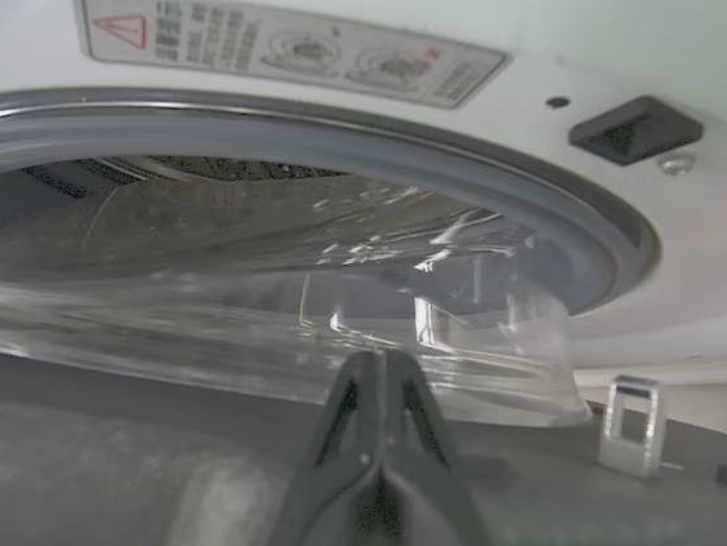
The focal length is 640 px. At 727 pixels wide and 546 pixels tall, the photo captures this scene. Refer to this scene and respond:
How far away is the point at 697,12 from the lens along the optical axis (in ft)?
0.296

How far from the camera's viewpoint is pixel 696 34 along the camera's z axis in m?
0.095

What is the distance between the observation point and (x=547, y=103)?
0.478 feet

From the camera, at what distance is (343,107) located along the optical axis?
0.163m

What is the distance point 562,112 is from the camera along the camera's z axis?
0.149 m

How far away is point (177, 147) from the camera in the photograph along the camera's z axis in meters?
0.177

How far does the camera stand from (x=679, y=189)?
17.2 cm

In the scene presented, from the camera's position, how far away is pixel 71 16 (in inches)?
5.30

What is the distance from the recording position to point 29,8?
0.133 m
